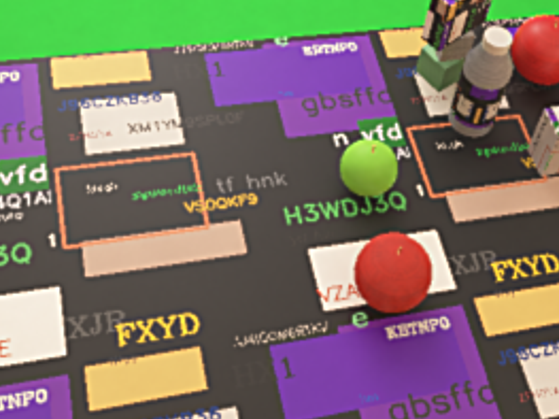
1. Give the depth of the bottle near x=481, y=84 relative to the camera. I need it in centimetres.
111.1 centimetres
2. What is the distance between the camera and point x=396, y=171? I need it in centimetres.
110.0 centimetres
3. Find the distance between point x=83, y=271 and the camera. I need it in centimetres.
105.3 centimetres
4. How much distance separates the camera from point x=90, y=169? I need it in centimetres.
112.1 centimetres
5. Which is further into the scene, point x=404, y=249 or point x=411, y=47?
Point x=411, y=47
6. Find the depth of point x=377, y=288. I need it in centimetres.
99.9 centimetres
